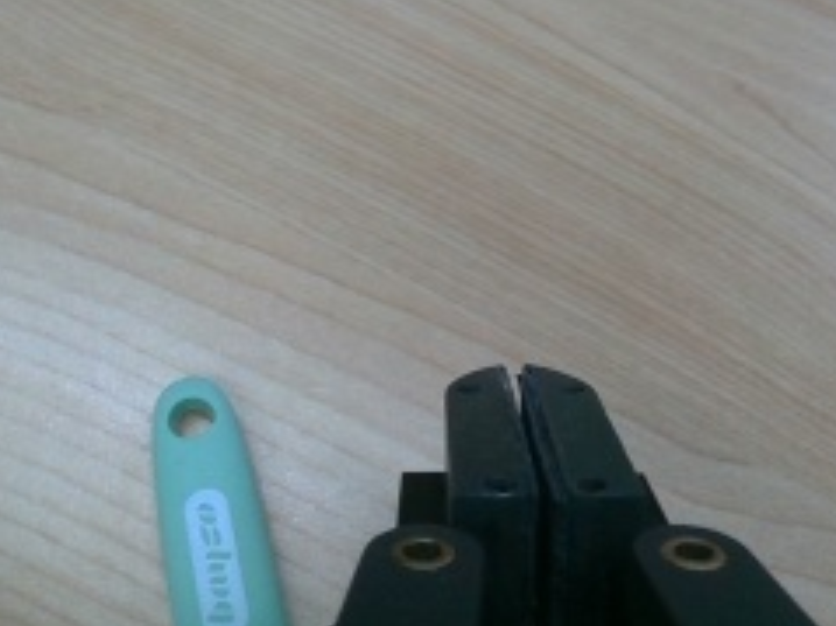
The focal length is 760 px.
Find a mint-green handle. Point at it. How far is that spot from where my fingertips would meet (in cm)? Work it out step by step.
Where the fingertips would meet: pixel (509, 439), depth: about 11.2 cm
Mint-green handle: pixel (218, 540), depth: about 12.5 cm
Ahead = object depth - fingertip depth = 12.5 - 11.2 = 1.3 cm
Right of the fingertips: about -4.7 cm
Down from the fingertips: about 1.8 cm
Straight-line distance = sqrt(ahead^2 + right^2 + down^2) = sqrt(1.3^2 + (-4.7)^2 + 1.8^2) = 5.2 cm
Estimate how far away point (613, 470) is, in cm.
8.1
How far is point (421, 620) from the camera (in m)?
0.06
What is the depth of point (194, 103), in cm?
16.6
